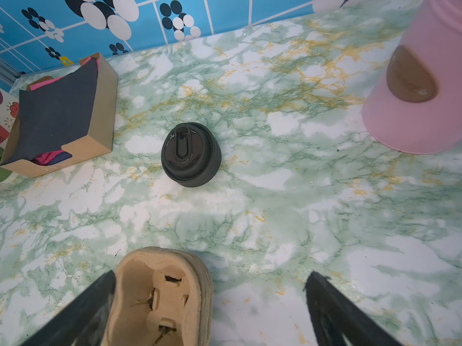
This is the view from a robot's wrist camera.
If a level laser beam moves upward across the image from its bottom, which of the brown cup carrier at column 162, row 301 or the black plastic lid does it cross first?
(1) the black plastic lid
(2) the brown cup carrier
2
If the picture were mirrored top-to-bottom, would the black plastic lid then sit nearer the top edge than the brown cup carrier?
(1) yes
(2) no
2
